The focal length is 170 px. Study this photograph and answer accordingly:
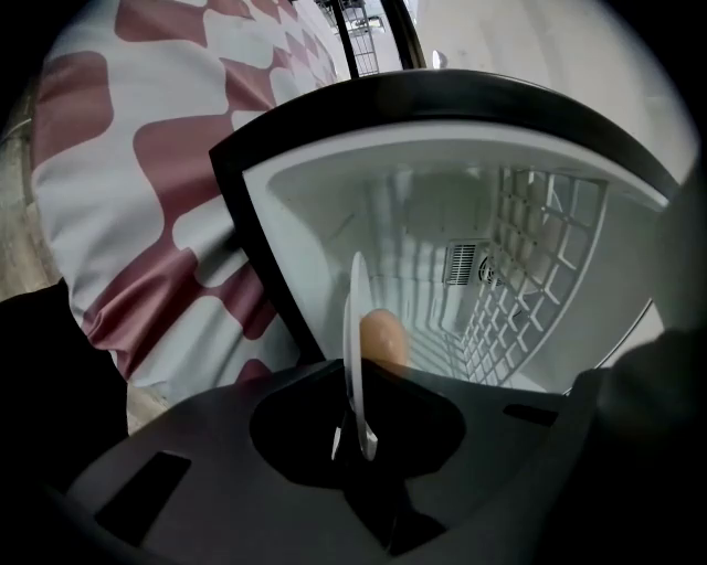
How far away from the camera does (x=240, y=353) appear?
0.107m

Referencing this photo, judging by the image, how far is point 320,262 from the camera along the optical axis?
128 millimetres

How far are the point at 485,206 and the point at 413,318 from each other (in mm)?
268

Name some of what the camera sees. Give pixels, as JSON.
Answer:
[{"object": "egg", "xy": [382, 338]}, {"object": "plate", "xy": [357, 321]}]

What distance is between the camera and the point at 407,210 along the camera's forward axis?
24.2cm

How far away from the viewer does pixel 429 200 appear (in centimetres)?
22.6

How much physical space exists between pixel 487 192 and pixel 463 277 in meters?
0.158

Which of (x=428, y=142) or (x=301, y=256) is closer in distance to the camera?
(x=428, y=142)

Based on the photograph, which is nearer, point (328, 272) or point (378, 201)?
point (328, 272)

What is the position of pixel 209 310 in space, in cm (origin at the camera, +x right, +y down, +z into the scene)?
(-9.0, 1.9, 8.5)

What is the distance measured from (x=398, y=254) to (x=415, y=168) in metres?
0.143

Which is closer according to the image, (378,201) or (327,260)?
(327,260)

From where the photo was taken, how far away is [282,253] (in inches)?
3.65

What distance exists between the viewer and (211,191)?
0.272ft

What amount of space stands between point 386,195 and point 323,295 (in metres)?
0.189

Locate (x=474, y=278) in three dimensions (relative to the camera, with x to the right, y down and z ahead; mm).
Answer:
(230, -3, 276)

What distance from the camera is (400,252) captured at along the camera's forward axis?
286 mm

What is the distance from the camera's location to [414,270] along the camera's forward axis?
30.1 centimetres
